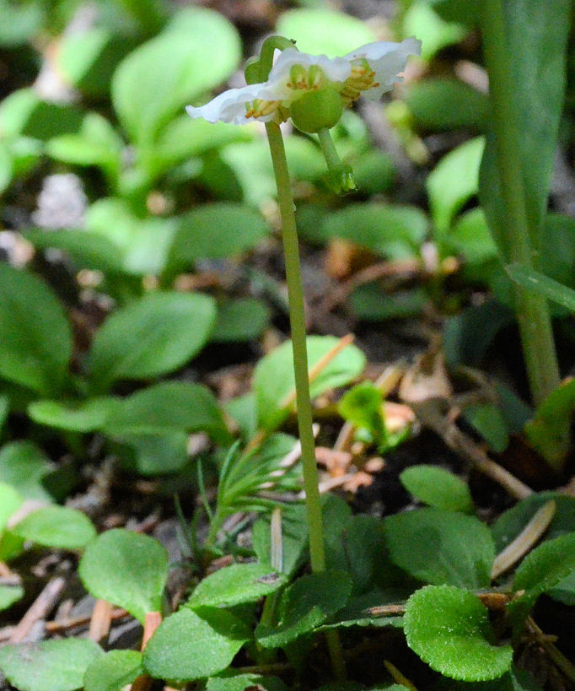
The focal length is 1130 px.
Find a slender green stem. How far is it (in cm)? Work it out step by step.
Position in the image: (299, 371)
Edge pixels: (274, 122), (337, 675)
Apparent span = √((337 − 274)² + (675 − 122)²) = 557 px
True span ≈ 5.2 cm
Distance from the camera = focal length × true span ÷ apparent span = 1130 × 5.2 ÷ 557 = 10.5 cm
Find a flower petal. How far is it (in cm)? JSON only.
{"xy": [306, 62], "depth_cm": 9.3}
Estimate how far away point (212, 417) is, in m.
0.147
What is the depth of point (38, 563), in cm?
14.2
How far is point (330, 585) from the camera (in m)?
0.111
